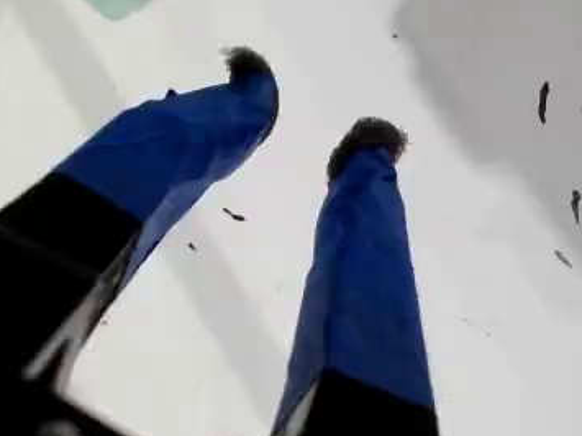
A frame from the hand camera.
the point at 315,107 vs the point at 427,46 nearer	The point at 427,46
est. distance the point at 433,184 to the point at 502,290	3.9 centimeters
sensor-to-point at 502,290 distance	24.3 centimeters
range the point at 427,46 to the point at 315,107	5.0 centimeters
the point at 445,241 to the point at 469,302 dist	2.1 centimeters
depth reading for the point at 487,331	25.2 centimeters
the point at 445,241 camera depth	25.0 centimeters
